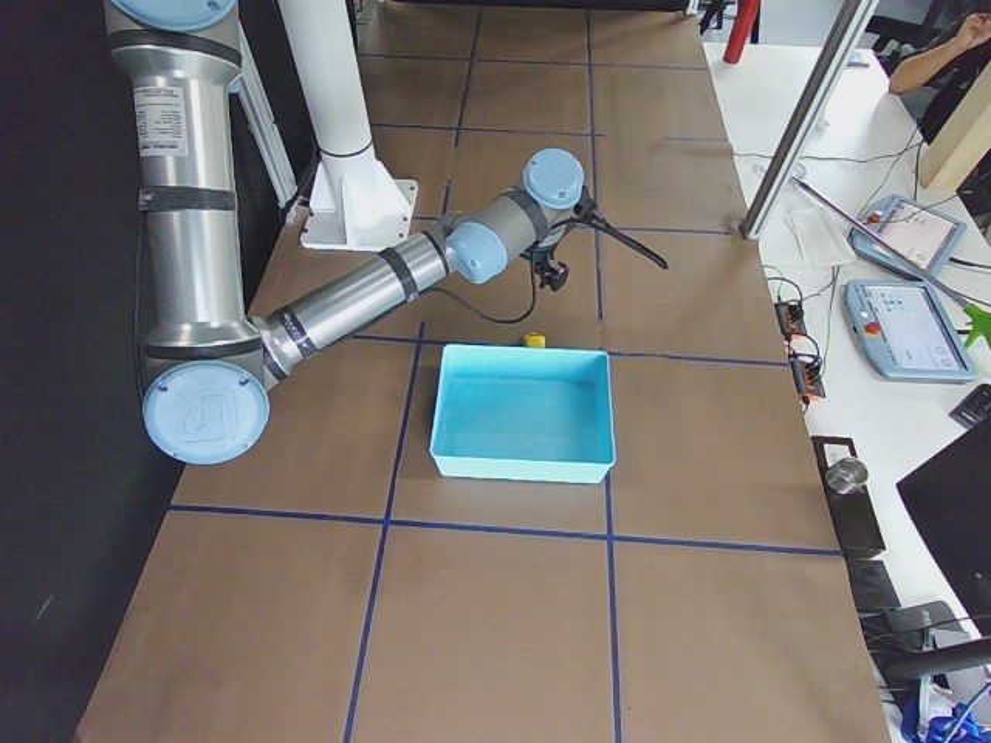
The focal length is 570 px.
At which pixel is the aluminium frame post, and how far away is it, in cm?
(849, 25), 102.1 cm
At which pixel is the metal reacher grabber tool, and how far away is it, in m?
(976, 318), 1.334 m
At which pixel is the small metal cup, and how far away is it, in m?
(844, 475), 1.083 m
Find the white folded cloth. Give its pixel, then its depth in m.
(812, 236), 1.592 m
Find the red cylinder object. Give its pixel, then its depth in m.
(742, 23), 2.016 m
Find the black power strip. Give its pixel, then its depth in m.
(809, 384), 1.276 m
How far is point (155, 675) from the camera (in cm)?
88.6
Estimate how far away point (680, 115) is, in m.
1.767
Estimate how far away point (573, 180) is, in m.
0.708
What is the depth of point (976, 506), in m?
0.851
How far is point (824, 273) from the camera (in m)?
1.515
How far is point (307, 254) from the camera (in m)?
1.404
